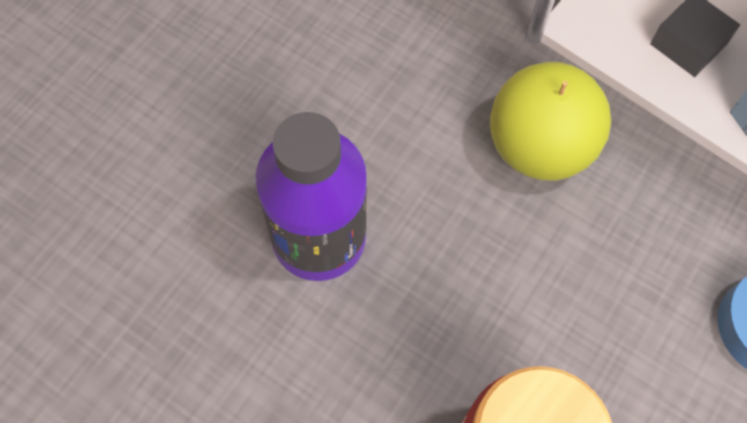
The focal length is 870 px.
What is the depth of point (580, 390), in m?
0.36
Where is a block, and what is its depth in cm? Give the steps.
Pixel: (694, 34)
Edges: (674, 61), (714, 6)
Span in the image = √((714 - 674)² + (61 - 6)²) = 68 px
Real span ≈ 4.0 cm
Depth = focal length · real span / span in the image = 870 · 4.0 / 68 = 51.2 cm
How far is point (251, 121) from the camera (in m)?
0.52
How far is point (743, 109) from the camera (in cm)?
49.9
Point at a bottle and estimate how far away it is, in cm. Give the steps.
Pixel: (314, 197)
Edges: (259, 196), (366, 196)
Span in the image = 366 - 259 = 107 px
Real span ≈ 5.0 cm
Depth = focal length · real span / span in the image = 870 · 5.0 / 107 = 40.7 cm
